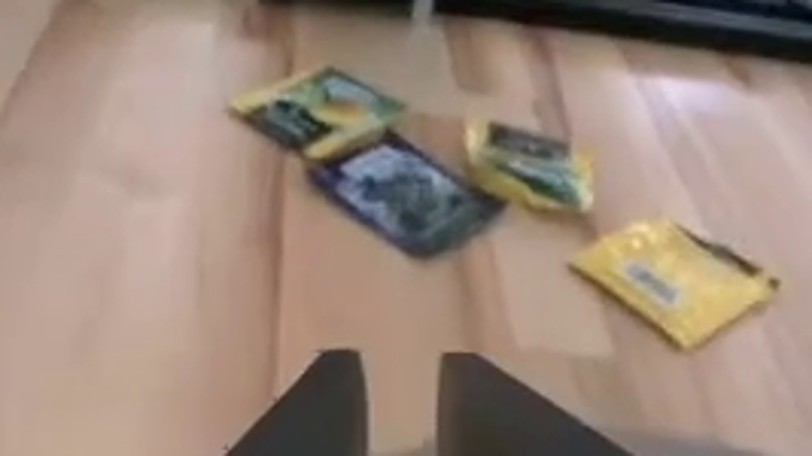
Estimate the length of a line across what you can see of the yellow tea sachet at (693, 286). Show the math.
Actual span ≈ 6.3 cm
Endpoints: (618, 231), (735, 318)
Apparent span = sqrt((735 - 618)^2 + (318 - 231)^2) = 146 px
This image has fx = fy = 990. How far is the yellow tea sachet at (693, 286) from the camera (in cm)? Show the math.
Depth = focal length * actual span / apparent span = 990 * 6.3 / 146 = 42.7 cm
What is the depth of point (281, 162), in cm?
47.0
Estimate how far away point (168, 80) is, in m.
0.515
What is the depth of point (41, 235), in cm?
40.1
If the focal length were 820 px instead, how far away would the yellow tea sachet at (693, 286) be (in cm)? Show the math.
Depth = focal length * actual span / apparent span = 820 * 6.3 / 146 = 35.4 cm
